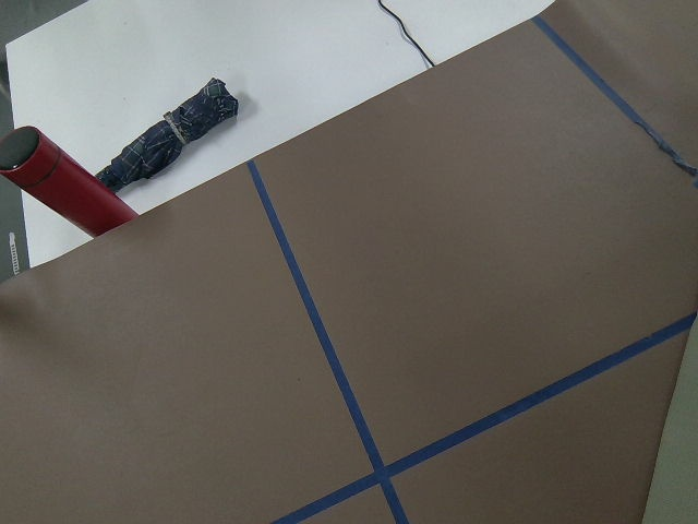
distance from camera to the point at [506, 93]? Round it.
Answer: 59 cm
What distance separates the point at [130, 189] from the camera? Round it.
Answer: 79 cm
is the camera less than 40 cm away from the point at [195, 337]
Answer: no
